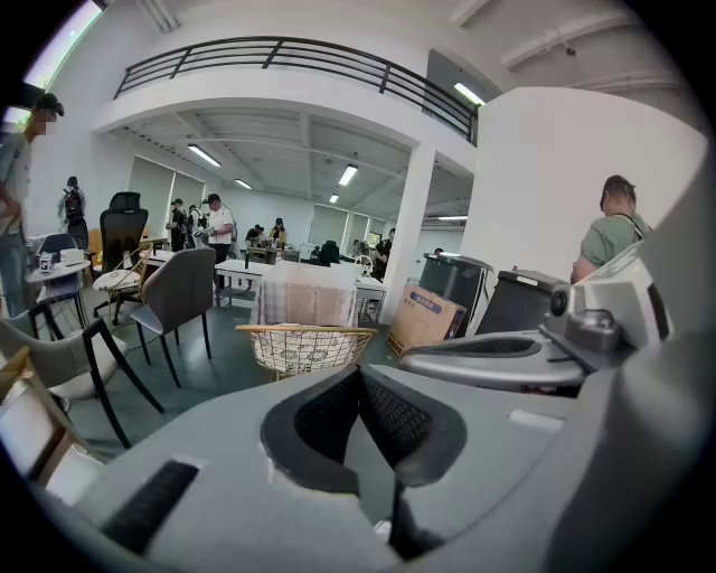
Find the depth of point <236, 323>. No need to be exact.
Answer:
1.46 m
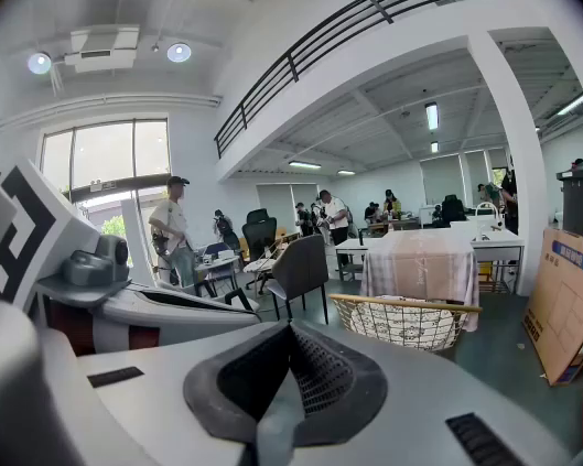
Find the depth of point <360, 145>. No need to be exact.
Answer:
3.99 m
